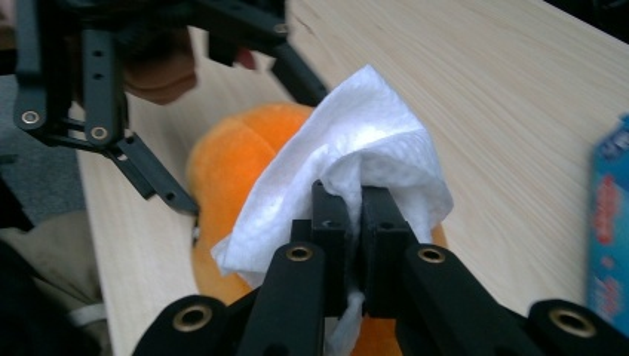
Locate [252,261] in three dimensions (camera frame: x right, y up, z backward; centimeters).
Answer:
(-1.7, -2.3, -8.8)

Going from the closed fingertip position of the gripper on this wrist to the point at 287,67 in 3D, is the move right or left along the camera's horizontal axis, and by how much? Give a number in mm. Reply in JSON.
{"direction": "left", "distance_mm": 22}

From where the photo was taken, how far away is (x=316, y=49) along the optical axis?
0.36 metres

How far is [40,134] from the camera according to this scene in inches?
4.77

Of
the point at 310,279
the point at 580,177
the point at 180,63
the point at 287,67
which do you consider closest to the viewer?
the point at 310,279

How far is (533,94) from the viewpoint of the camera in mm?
329

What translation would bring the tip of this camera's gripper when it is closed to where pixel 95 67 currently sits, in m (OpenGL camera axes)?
(-0.096, 0.051, -0.015)

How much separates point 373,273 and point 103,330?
0.28 metres

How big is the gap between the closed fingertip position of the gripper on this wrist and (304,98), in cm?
7.4

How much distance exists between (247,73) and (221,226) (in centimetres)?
25.7

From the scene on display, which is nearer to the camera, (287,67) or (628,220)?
(287,67)

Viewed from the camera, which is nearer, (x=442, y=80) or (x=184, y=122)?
(x=184, y=122)

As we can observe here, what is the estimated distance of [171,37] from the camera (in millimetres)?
174

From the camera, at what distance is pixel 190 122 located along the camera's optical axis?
0.953 feet

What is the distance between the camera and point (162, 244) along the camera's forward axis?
0.725 feet

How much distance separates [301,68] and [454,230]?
0.16m

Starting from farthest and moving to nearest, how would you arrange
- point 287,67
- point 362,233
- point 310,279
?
point 287,67 → point 362,233 → point 310,279

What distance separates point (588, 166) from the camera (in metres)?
0.27

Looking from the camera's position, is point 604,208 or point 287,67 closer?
point 287,67

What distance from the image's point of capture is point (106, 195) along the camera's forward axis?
24.2cm

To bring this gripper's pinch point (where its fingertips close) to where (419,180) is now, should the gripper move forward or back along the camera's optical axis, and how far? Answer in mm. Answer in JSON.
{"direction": "back", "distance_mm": 18}

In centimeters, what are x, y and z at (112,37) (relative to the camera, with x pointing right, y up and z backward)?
(-8.5, 5.9, -13.5)

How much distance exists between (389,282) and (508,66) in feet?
1.23

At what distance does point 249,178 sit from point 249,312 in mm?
47

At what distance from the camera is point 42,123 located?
0.388 ft

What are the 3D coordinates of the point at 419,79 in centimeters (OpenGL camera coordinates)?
(11.0, 10.3, -33.7)
